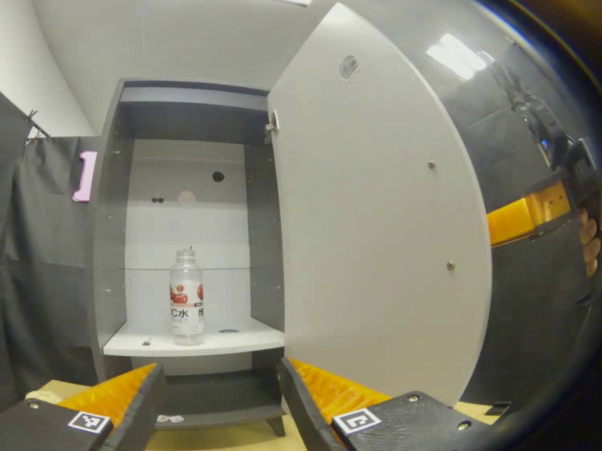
camera-to-point <134, 239> distance: 59.9 centimeters.
point <41, 319> z-depth: 55.8 centimeters.
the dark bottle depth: No dark bottle in this image.
camera range to the white shelf: 39.9 centimeters.
